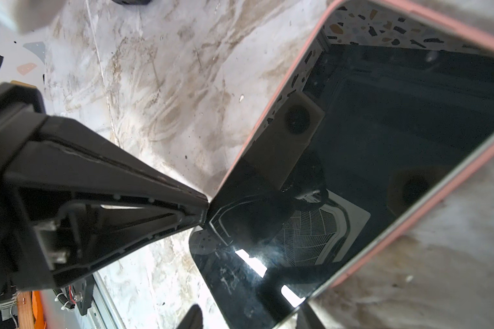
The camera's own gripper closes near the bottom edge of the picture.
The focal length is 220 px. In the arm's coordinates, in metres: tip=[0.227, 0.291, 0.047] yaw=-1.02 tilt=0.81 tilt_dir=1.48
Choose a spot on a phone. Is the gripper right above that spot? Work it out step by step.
Phone: pixel (380, 140)
Where the gripper would land: (271, 298)
Error right in the image ≈ 0.045 m
Error up in the image ≈ 0.070 m
Image right, in the arm's axes = (cos(yaw), sin(yaw)) = (cos(-1.02), sin(-1.02)) = (0.523, -0.852)
Image up, in the arm's axes = (-sin(yaw), cos(yaw)) = (0.852, 0.523)
Move = error right * image right + error up * image up = 0.045 * (0.523, -0.852) + 0.070 * (0.852, 0.523) = (0.083, -0.002) m
New position = tip + move = (0.227, 0.291) + (0.083, -0.002) = (0.310, 0.289) m
Length of the move = sqrt(0.083^2 + (-0.002)^2) = 0.083 m
Lined up (within 0.02 m)? 0.083 >= 0.02, so no
